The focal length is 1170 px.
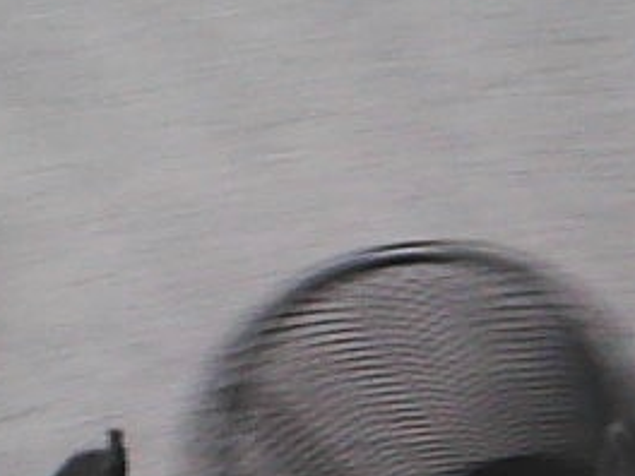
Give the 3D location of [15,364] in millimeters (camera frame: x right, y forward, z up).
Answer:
(-104, 415, -44)

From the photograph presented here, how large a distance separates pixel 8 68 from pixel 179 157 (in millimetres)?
123

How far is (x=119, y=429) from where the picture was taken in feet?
1.250

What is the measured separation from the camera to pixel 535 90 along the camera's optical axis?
0.411m

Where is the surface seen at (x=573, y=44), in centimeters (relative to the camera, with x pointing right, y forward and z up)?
(9.2, 41.9, 7.0)

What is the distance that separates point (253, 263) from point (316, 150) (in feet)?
0.170

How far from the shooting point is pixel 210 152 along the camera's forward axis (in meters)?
0.449

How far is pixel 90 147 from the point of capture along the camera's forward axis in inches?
18.72

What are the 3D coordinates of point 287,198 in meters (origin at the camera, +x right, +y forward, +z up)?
(-0.011, 0.419, 0.014)

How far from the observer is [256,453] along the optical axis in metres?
0.254

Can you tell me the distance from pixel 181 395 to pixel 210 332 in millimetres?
24

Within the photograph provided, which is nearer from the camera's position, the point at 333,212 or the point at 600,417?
the point at 600,417

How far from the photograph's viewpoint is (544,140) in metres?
0.395

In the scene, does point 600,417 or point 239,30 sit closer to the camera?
point 600,417

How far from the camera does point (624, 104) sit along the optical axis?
15.48 inches

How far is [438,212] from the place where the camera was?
1.282ft

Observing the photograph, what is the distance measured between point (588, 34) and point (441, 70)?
0.179ft

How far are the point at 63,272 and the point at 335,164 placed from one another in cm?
10.7

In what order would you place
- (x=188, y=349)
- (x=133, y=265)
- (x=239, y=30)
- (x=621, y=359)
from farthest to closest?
(x=239, y=30) > (x=133, y=265) > (x=188, y=349) > (x=621, y=359)

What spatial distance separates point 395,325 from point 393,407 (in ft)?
0.091

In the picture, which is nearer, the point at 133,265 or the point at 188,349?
the point at 188,349

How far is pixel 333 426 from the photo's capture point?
0.279 meters

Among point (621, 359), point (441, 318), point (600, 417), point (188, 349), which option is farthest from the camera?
point (188, 349)
